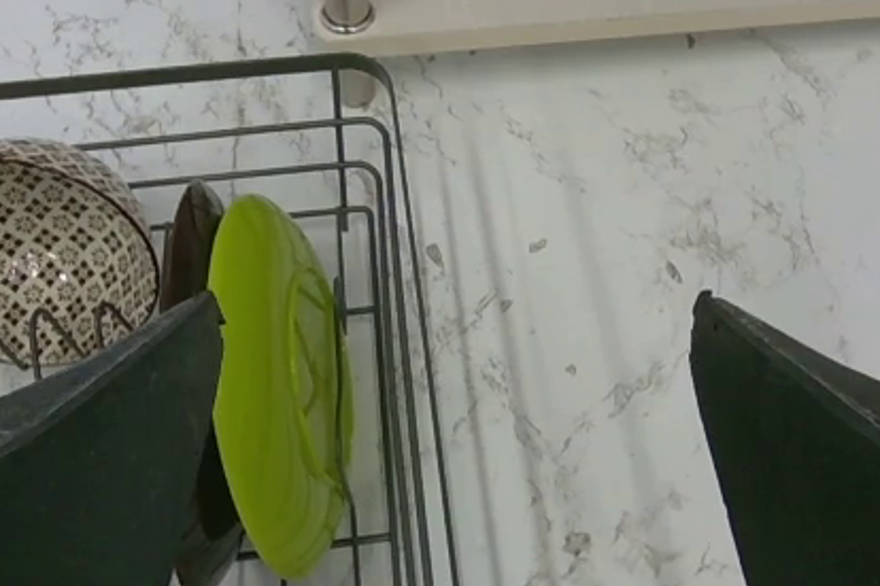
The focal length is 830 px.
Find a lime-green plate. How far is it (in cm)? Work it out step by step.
Location: (285, 440)
Opposite edges: (274, 207), (291, 577)
Size in pixels = sqrt((291 - 274)^2 + (577 - 207)^2) = 370 px
Real size ≈ 13.6 cm
Distance = focal length * real size / size in pixels = 830 * 13.6 / 370 = 30.5 cm
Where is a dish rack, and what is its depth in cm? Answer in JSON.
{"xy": [247, 126], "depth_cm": 50.1}
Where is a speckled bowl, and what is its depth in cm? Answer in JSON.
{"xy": [11, 228], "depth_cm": 35.6}
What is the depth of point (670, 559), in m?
0.366
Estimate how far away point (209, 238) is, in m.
0.304
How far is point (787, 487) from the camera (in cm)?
10.6
